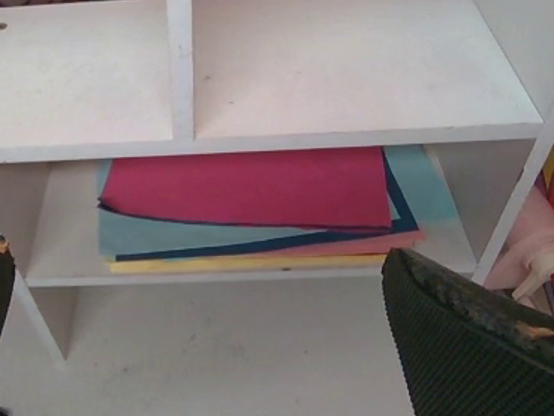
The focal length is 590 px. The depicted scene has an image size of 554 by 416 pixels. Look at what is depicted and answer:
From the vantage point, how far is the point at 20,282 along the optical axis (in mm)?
396

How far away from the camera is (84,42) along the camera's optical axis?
0.365 m

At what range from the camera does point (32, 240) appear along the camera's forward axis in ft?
1.354

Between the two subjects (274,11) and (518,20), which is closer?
(518,20)

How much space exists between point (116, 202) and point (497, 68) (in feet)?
0.864

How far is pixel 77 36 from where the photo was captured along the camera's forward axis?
36.9 cm

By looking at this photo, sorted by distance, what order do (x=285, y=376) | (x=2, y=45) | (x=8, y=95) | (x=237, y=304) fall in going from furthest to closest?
(x=237, y=304), (x=285, y=376), (x=2, y=45), (x=8, y=95)

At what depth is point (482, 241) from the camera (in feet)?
1.335

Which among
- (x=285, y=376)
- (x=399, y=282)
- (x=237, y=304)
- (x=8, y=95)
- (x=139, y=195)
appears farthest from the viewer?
(x=237, y=304)

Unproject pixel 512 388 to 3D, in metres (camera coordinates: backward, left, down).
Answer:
(-0.094, -0.035, 0.027)

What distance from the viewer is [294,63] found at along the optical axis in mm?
351

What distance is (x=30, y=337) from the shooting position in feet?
1.648

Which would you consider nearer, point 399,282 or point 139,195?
point 399,282

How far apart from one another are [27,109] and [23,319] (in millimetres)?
261

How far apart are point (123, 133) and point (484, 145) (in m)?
0.227

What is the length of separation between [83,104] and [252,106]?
9.7 centimetres

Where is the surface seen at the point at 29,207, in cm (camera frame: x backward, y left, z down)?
(-41.1, 17.9, 0.0)

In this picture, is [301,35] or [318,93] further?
[301,35]

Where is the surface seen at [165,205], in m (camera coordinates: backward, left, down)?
(-0.423, 0.081, -0.002)

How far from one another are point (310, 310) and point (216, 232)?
0.506 ft

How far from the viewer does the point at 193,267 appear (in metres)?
0.406

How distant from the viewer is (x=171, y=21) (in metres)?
0.252

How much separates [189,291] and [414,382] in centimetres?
42.1
